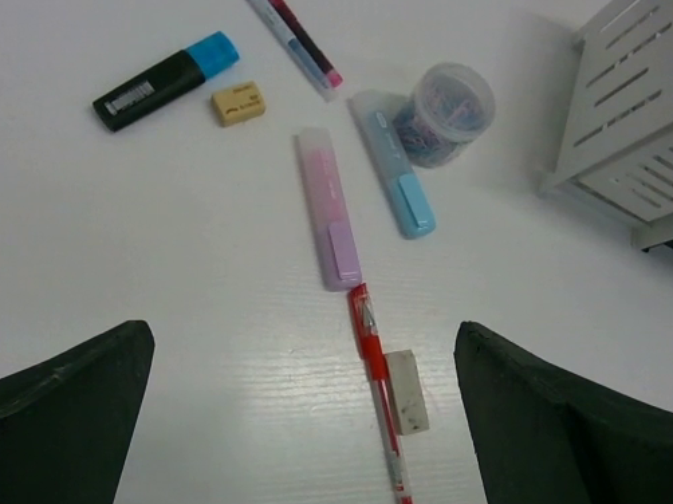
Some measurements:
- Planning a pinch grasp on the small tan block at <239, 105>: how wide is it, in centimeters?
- 3.2 centimeters
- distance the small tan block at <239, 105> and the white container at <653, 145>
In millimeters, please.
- 278 millimeters
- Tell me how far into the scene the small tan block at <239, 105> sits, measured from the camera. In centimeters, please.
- 36.1 centimeters
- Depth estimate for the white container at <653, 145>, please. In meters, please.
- 0.340 meters
